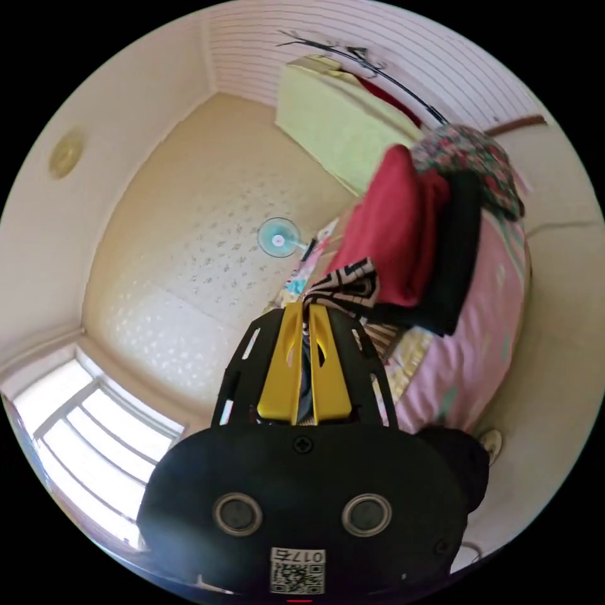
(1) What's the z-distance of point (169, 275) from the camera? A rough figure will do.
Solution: 155 centimetres
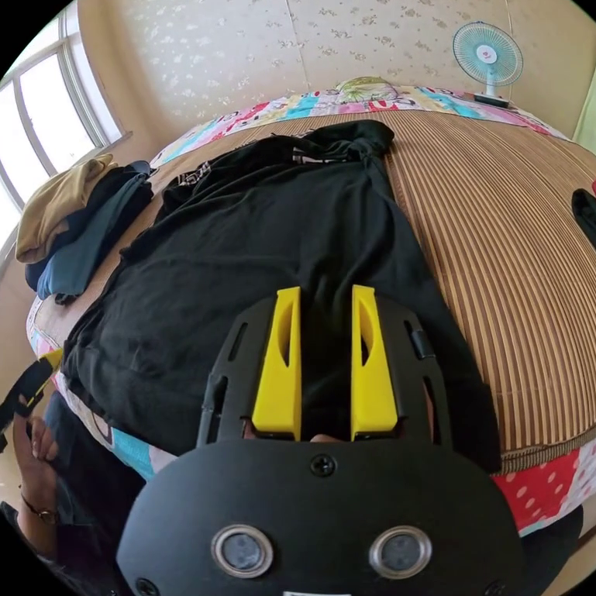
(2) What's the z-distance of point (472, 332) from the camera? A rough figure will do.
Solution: 13 centimetres
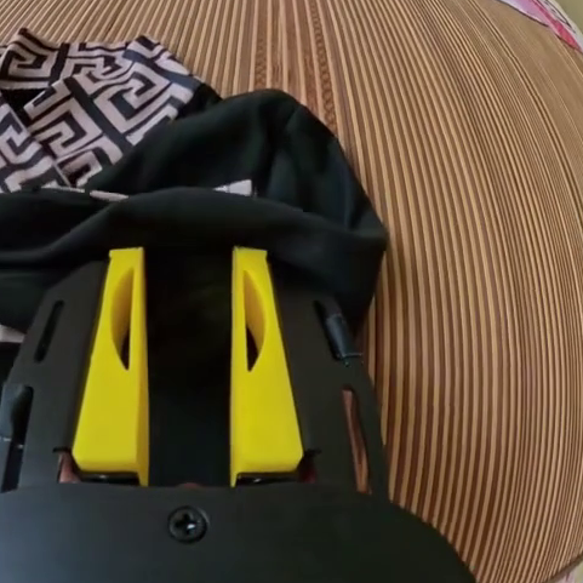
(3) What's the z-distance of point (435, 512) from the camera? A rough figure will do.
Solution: 18 centimetres
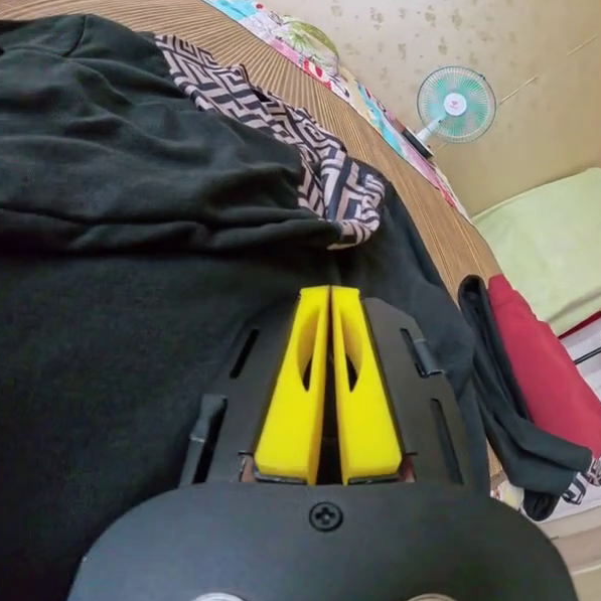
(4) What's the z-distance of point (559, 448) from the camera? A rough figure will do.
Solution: 25 centimetres
